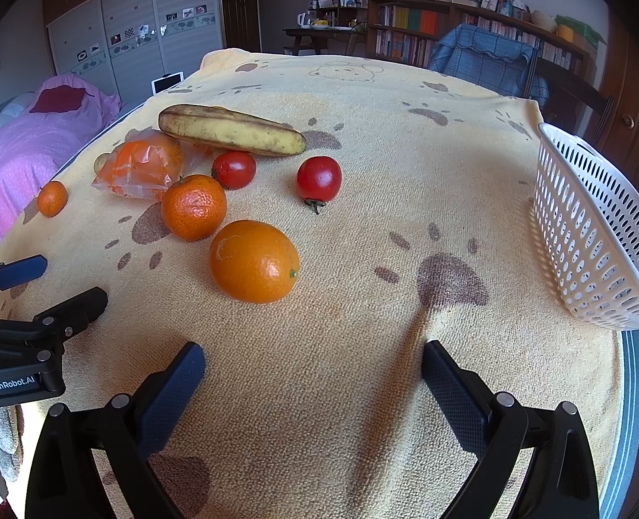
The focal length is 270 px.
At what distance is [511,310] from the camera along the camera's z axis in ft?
0.39

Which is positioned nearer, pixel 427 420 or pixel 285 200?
pixel 427 420

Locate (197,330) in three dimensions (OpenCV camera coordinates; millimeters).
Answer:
(-58, 34, 115)

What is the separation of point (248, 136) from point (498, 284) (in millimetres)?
178

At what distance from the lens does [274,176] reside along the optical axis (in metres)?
0.18

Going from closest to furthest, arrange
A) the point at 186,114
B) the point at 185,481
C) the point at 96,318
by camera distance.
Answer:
the point at 185,481
the point at 96,318
the point at 186,114

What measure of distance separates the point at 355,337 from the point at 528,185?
0.741ft

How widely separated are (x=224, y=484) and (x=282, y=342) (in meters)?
0.07

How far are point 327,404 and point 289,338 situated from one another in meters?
0.03

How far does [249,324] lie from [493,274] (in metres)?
0.14

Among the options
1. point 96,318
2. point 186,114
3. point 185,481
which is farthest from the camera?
point 186,114

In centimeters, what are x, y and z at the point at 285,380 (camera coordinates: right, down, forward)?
(-1.4, 5.0, 10.1)

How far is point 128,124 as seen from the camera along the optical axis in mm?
263

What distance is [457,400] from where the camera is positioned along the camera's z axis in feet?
0.24

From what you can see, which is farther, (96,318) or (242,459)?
(96,318)

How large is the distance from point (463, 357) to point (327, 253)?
8.8 cm

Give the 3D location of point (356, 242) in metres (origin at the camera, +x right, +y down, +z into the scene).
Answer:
(0.021, -0.010, 0.146)

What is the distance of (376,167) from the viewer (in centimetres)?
18.9

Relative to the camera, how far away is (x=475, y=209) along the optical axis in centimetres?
16.5

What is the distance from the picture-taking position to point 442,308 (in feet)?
0.40

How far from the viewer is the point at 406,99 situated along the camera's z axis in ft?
0.89

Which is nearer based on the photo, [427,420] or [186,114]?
[427,420]

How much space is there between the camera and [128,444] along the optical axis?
0.135 feet
